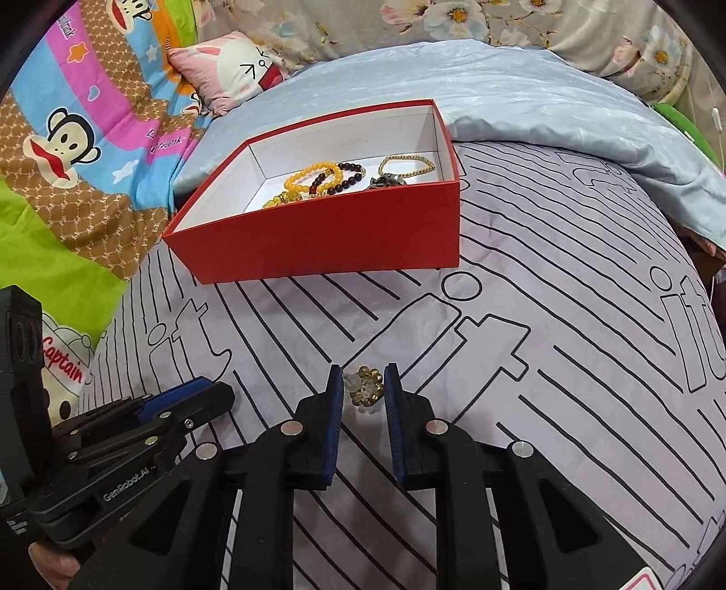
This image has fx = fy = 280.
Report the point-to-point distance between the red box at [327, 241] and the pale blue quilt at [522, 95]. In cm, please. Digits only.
40.9
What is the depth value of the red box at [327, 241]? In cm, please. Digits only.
17.4
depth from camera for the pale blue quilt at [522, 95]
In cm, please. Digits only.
29.3
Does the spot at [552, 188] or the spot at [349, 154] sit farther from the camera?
spot at [349, 154]
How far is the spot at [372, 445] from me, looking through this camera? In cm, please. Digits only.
13.2
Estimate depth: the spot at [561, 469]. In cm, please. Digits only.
9.6
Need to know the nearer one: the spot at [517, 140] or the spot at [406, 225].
spot at [406, 225]
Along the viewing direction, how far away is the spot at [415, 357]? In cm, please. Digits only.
15.3
